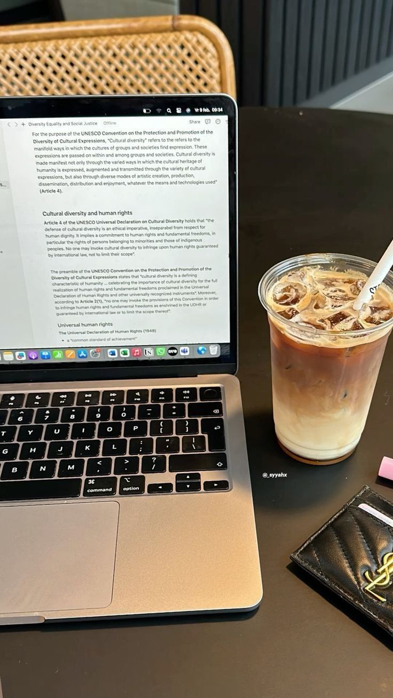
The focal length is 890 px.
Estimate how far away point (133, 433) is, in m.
0.640
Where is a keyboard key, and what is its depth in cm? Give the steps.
Position in the image: (197, 462)
Opposite edges: (169, 463), (226, 460)
Span in pixels = sqrt((226 - 169)**2 + (463 - 460)**2) = 57 px
True span ~ 4.0 cm
Distance from the camera = focal length * true span / span in pixels = 890 * 4.0 / 57 = 62.5 cm
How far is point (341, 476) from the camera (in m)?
0.620
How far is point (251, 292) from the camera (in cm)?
81.7
